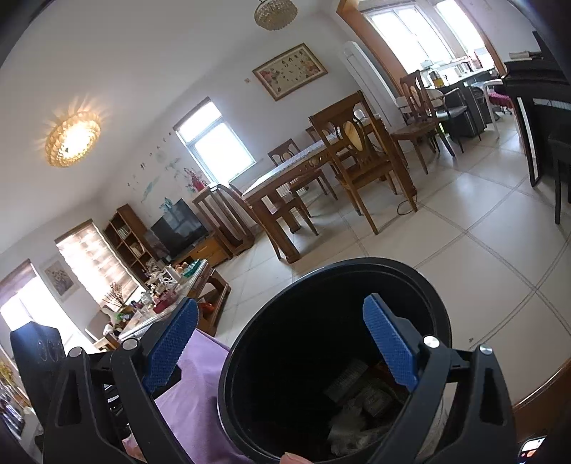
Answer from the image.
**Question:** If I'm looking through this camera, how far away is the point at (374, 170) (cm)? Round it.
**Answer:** 147

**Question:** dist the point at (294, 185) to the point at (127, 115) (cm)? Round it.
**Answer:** 296

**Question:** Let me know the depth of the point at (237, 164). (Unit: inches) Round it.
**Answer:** 129

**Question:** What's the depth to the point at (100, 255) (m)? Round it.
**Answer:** 3.31

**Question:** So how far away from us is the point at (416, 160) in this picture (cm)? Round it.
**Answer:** 216

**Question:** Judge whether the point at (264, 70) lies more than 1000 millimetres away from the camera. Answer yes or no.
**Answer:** Yes.

